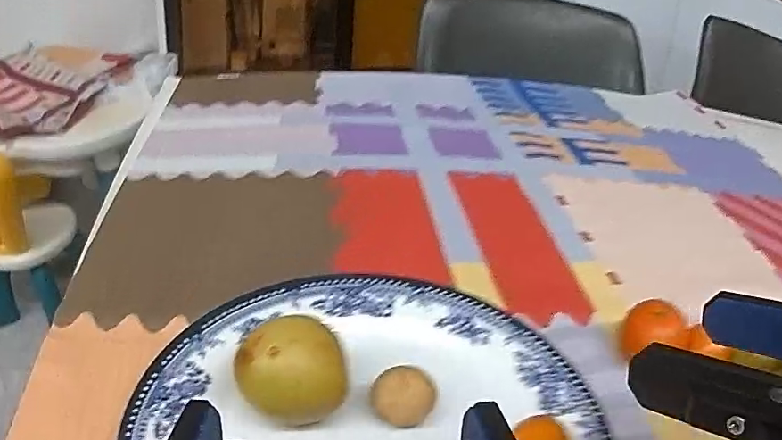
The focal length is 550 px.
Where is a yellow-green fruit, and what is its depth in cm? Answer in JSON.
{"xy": [291, 369], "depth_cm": 21.6}
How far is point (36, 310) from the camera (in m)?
1.298
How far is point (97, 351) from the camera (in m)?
0.268
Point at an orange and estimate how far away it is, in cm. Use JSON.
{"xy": [543, 438], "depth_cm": 20.5}
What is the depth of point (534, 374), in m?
0.260
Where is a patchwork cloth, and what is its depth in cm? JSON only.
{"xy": [528, 196], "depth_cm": 41.8}
